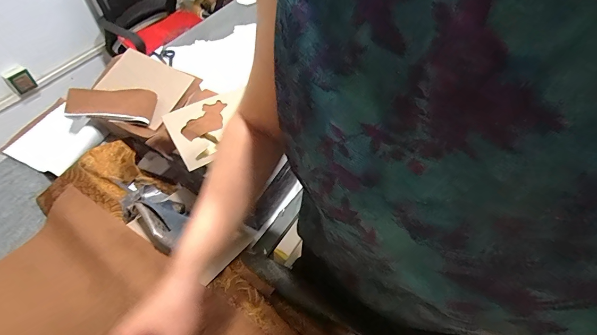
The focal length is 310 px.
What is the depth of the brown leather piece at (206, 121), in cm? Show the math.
Endpoints: (182, 127), (222, 127)
Actual size ≈ 7.9 cm
Size in pixels = 222 − 182 = 40 px
Distance from the camera = focal length × actual size ÷ size in pixels = 310 × 7.9 ÷ 40 = 61.2 cm
